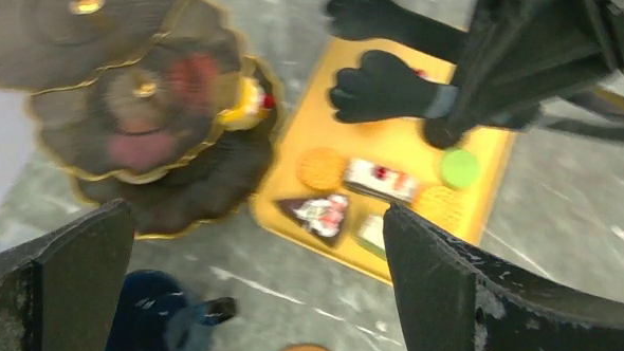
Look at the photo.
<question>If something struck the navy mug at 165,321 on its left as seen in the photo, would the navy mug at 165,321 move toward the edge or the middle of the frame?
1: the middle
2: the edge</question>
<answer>1</answer>
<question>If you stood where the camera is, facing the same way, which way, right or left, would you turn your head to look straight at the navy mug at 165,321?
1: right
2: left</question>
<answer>2</answer>
